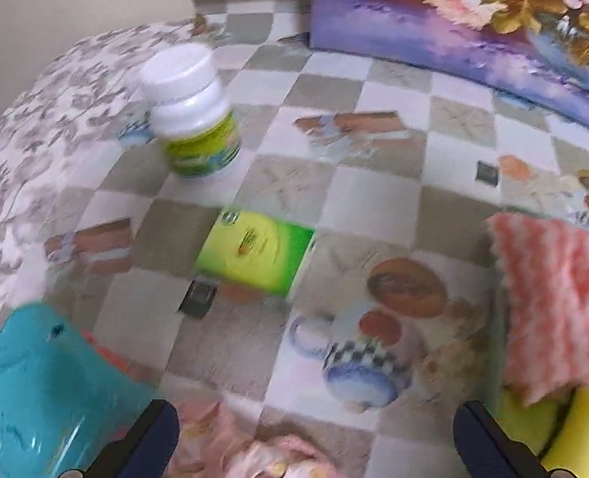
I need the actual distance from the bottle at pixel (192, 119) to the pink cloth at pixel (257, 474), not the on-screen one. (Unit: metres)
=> 0.212 metres
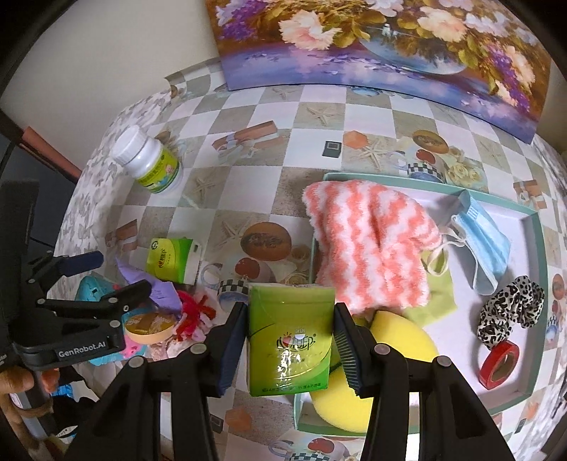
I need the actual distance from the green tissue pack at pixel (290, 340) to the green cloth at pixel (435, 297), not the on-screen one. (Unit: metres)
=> 0.145 metres
